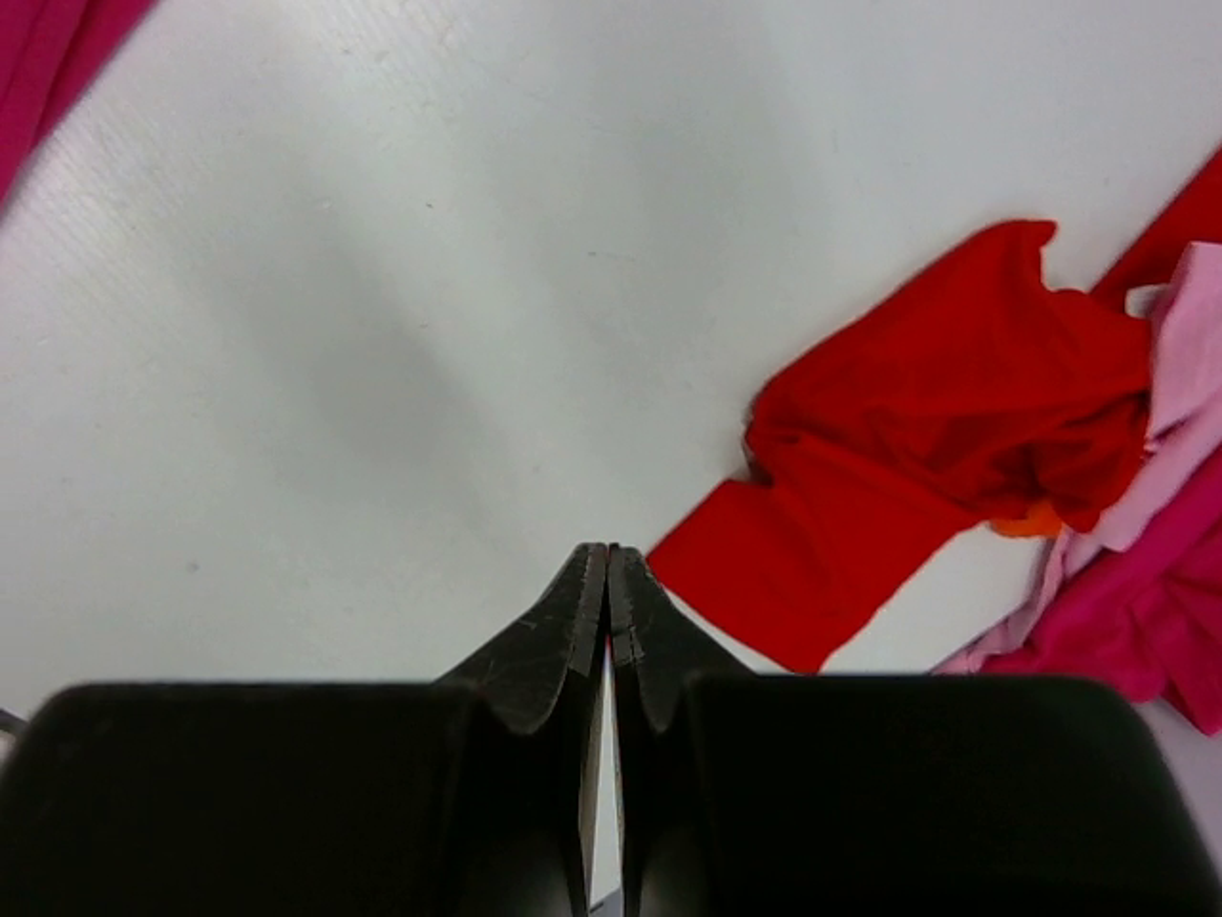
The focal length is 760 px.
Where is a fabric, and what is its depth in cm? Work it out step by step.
Position in the image: (982, 396)
Opposite edges: (703, 613), (1124, 316)
Span in the image = √((1124 − 703)² + (613 − 316)²) = 515 px
Actual span ≈ 25.6 cm
Distance from the camera = focal length × actual span ÷ span in the image = 760 × 25.6 ÷ 515 = 37.8 cm
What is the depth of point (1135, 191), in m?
0.372
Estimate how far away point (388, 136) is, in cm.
24.3
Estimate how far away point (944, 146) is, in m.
0.320
